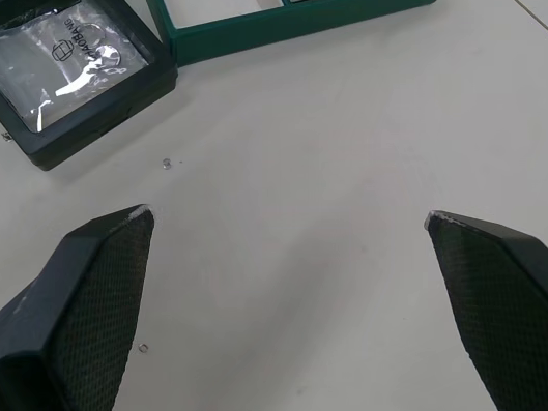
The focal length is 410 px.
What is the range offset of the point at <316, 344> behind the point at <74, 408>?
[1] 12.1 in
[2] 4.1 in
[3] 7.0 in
[2] 4.1 in
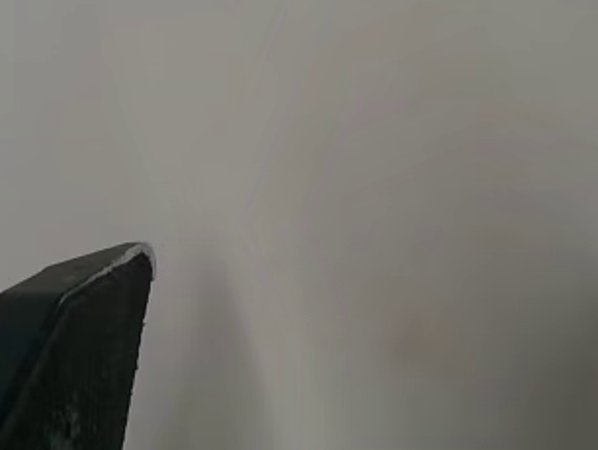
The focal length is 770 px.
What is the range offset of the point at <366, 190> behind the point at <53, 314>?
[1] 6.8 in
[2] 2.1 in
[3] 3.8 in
[2] 2.1 in
